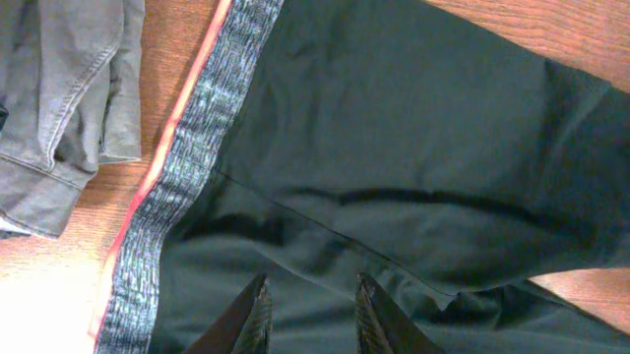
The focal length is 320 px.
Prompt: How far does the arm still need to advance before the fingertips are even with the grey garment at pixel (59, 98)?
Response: about 12.3 cm

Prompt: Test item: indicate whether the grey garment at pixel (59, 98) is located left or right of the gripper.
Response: left

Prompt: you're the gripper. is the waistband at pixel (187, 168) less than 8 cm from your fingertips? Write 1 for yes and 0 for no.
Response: 0

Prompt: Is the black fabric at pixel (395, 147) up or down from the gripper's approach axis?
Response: down

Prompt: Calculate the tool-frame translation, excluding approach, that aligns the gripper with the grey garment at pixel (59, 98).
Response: left 15.6 cm, then up 3.1 cm

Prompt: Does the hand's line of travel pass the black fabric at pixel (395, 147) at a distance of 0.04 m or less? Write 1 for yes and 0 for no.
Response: 0

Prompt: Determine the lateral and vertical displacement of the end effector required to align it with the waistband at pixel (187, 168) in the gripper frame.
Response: left 10.0 cm, then down 3.2 cm

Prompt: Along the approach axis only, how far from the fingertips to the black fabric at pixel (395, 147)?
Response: about 19.0 cm

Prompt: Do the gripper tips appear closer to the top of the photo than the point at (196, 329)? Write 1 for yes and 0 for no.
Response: 1

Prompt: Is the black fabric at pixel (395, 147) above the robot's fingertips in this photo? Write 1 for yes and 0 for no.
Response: 1

